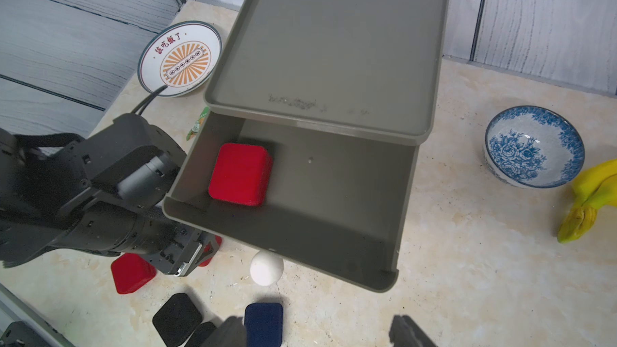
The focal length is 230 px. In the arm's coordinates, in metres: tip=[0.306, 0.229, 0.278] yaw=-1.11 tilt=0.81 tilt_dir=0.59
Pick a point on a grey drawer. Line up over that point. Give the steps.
Grey drawer: at (401, 220)
Going straight down, the gripper lands at: (343, 289)
Error right in the image ≈ 0.050 m
Error up in the image ≈ 0.051 m
Image right, in the arm's axes = (cos(yaw), sin(yaw)) = (cos(-1.11), sin(-1.11)) = (0.445, -0.896)
Image up, in the arm's axes = (-sin(yaw), cos(yaw)) = (0.896, 0.445)
Move = error right * image right + error up * image up = 0.050 * (0.445, -0.896) + 0.051 * (0.896, 0.445) = (0.068, -0.022) m
New position = tip + move = (0.306, 0.229) + (0.068, -0.022) = (0.374, 0.207) m
Length of the move = sqrt(0.068^2 + (-0.022)^2) = 0.071 m
Lined up to begin with (within 0.02 m)? 0.071 >= 0.02, so no
